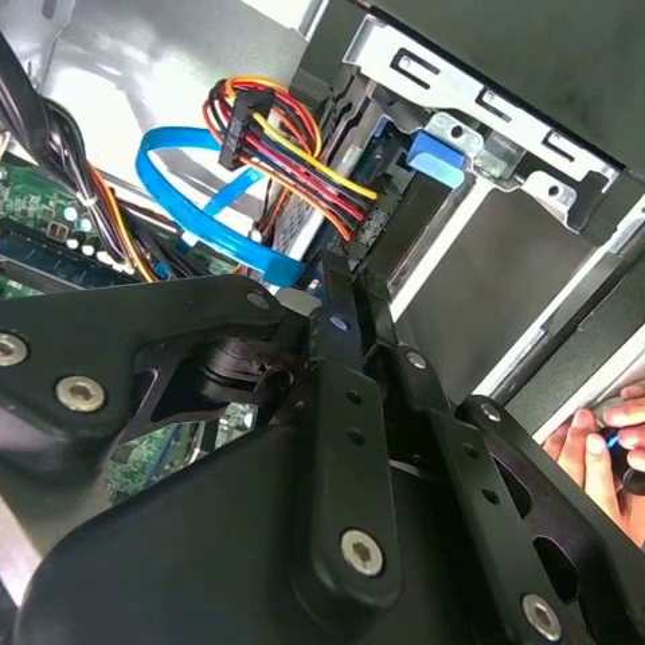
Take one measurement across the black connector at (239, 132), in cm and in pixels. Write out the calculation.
Actual span ≈ 2.5 cm
Edges: (224, 166), (259, 90)
Apparent span = √((259 − 224)² + (166 − 90)²) = 84 px
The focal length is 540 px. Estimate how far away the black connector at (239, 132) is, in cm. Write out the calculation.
Distance = focal length × actual span / apparent span = 540 × 2.5 / 84 = 16.1 cm
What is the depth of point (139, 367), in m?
0.085
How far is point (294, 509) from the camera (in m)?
0.071
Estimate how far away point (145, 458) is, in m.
0.414
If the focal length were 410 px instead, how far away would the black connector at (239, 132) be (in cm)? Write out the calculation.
Distance = focal length × actual span / apparent span = 410 × 2.5 / 84 = 12.2 cm
